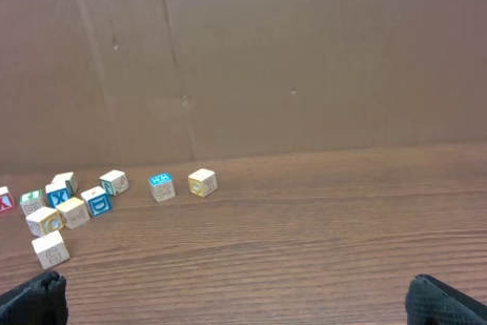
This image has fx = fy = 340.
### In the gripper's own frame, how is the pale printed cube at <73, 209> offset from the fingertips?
24.1 cm left / 18.1 cm down / 33.2 cm forward

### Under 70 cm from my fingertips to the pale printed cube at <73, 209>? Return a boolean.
true

